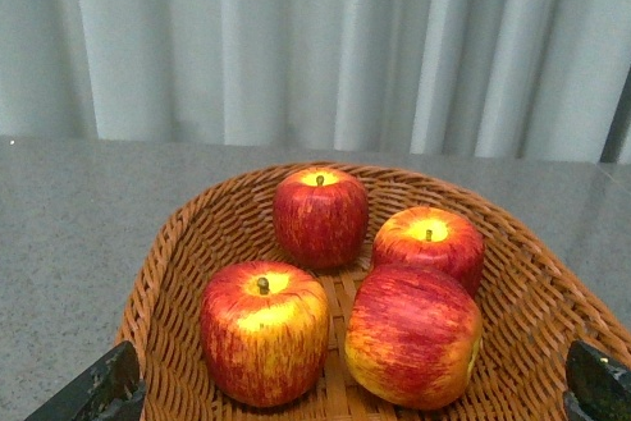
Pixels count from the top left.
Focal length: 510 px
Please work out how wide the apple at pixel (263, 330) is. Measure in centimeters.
6.2
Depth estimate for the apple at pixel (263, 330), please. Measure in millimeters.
235
